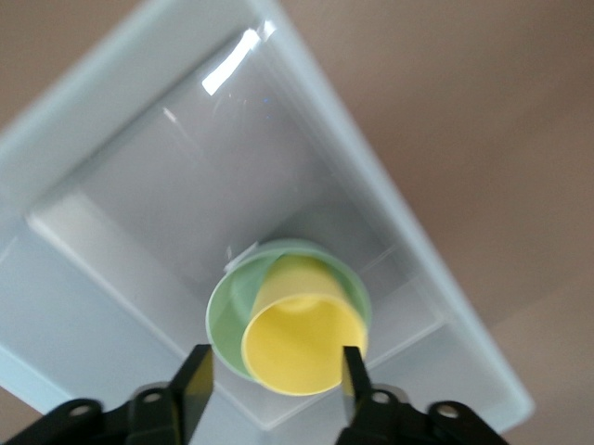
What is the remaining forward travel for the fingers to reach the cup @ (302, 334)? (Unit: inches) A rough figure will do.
4in
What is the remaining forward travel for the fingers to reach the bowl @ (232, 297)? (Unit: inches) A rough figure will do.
6in
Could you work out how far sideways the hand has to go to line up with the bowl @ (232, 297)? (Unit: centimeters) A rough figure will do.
left 5cm
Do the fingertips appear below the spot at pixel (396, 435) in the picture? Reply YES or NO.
NO
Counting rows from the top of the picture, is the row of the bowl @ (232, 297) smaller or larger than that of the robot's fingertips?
smaller
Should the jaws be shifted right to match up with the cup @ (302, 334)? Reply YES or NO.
YES
